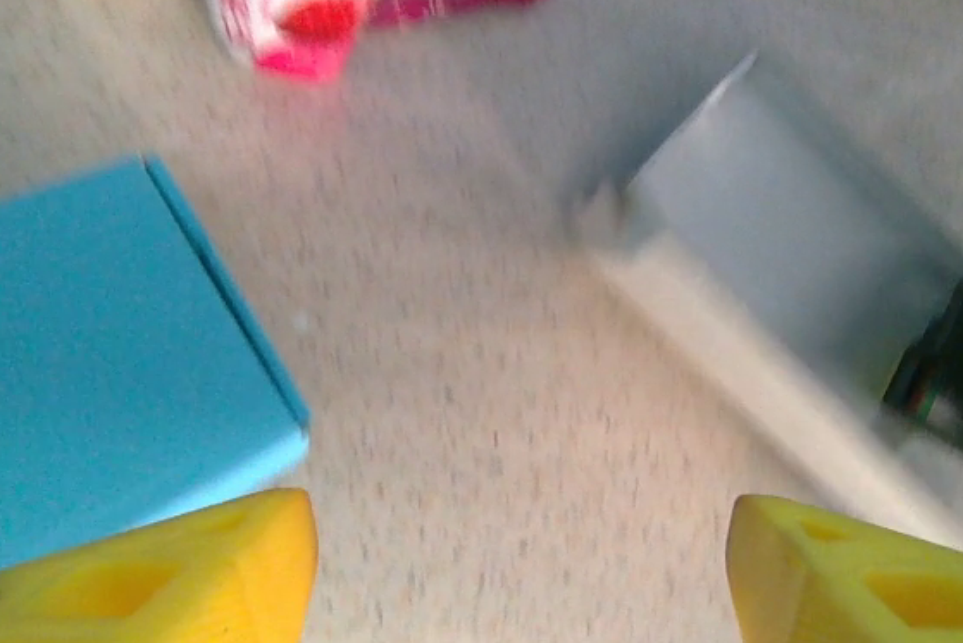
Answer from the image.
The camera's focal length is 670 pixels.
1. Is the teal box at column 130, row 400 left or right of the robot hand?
Left!
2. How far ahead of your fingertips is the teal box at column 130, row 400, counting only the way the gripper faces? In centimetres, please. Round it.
12 cm or so.
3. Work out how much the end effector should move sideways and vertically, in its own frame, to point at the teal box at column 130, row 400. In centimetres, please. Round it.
Go 14 cm to the left and 7 cm down.
